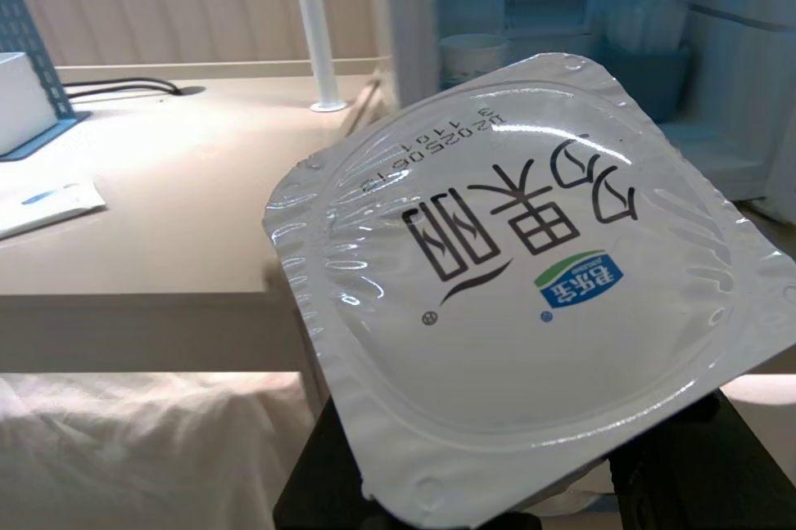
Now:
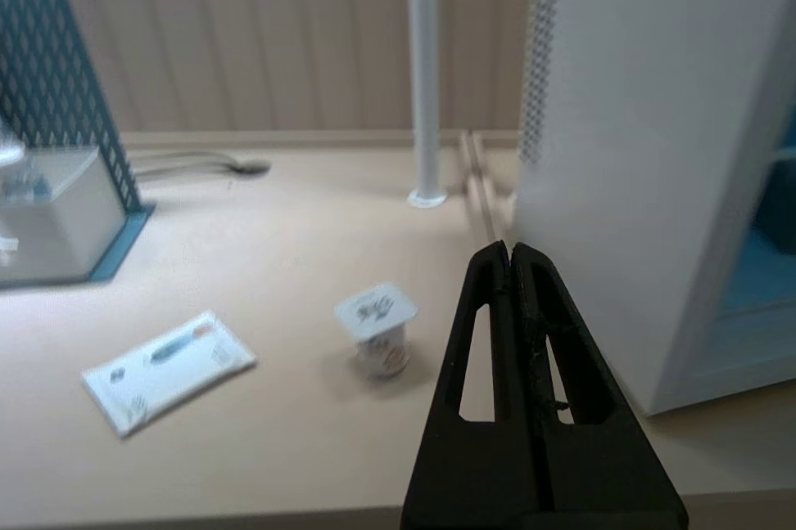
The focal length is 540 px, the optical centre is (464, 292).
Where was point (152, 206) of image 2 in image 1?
[87, 115]
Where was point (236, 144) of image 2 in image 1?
[180, 74]
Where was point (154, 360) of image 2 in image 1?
[22, 204]
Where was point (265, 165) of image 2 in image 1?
[200, 88]
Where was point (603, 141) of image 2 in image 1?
out of view
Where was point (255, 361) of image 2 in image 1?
[104, 206]
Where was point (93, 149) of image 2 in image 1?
[20, 53]
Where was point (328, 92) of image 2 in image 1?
[261, 23]
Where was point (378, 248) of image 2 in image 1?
[262, 140]
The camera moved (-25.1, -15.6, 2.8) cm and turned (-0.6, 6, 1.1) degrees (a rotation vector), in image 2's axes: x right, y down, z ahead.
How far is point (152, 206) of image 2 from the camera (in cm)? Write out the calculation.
Same point in image 1: (87, 115)
Lens distortion: small
Corrected for the turn = (87, 115) rotated by (0.6, -6, -1.1) degrees = (-10, 102)
Parallax in x = -10 - 152 = -162 px
Pixels from centre = -10 - 464 = -474 px
Depth = (focal length × move right - pixels from centre × move ahead) / parallax = (540 × (-25.1) - (-474) × 2.8) / (-162) = (-13554 - (-1327.2)) / (-162) = -12226.8 / (-162) = 75.5 cm
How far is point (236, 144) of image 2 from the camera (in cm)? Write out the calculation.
Same point in image 1: (180, 74)
Lens distortion: small
Corrected for the turn = (180, 74) rotated by (0.6, -6, -1.1) degrees = (97, 59)
Parallax in x = 97 - 236 = -139 px
Pixels from centre = 97 - 464 = -367 px
Depth = (focal length × move right - pixels from centre × move ahead) / parallax = (540 × (-25.1) - (-367) × 2.8) / (-139) = (-13554 - (-1027.6)) / (-139) = -12526.4 / (-139) = 90.1 cm
